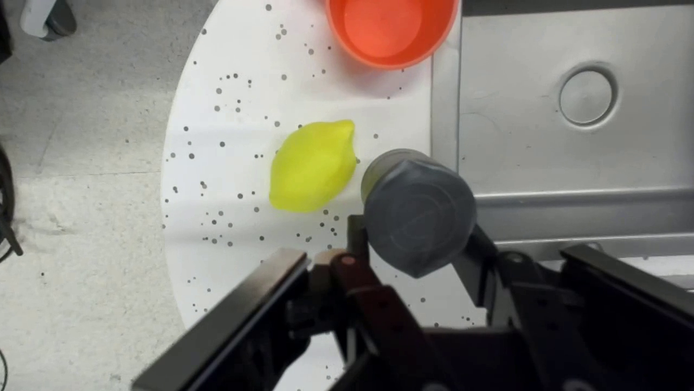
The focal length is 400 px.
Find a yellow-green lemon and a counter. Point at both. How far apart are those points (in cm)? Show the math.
Yellow-green lemon: pixel (313, 165), depth ≈ 20.0 cm
Counter: pixel (244, 141), depth ≈ 23.0 cm
Gap across the image ≈ 4.5 cm
Depth gap = 23.0 − 20.0 = 3.0 cm
Distance = √(gap across the image² + depth gap²) = √(4.5² + 3.0²) = 5.4 cm
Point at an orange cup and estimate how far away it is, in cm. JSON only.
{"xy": [386, 26], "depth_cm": 21.2}
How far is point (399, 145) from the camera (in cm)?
22.8
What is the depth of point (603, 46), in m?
0.274
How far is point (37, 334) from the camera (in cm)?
89.1
